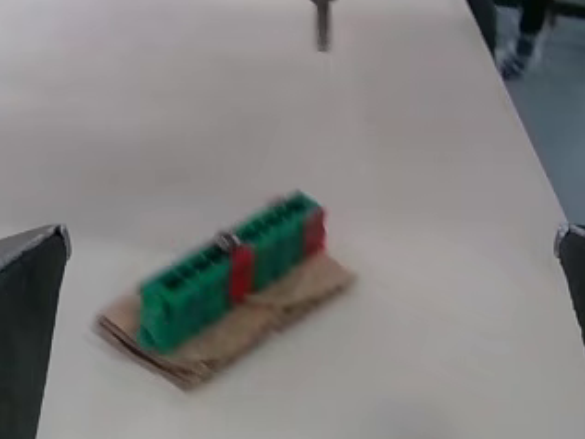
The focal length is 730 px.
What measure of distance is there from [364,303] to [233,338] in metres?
0.031

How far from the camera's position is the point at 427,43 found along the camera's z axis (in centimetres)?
26.9

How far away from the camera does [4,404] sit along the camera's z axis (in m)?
0.075

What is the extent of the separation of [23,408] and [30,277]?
0.050 ft

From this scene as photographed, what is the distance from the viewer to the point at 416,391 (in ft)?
0.465

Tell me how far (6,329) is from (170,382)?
0.065m

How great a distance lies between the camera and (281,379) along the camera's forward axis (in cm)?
14.2

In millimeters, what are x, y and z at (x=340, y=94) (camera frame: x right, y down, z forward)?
(15, -40, 233)

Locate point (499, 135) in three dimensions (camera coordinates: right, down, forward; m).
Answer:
(0.062, -0.025, 0.221)

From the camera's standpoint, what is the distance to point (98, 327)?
0.148m

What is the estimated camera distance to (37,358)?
0.088 m

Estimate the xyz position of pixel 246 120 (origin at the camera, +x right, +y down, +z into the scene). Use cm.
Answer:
(-1.4, -2.9, 21.6)

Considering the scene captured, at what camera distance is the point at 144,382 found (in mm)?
138

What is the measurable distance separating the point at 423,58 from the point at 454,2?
0.059 metres

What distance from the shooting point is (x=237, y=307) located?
0.154 metres

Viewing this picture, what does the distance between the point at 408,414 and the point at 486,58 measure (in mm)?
164

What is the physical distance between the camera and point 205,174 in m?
0.193
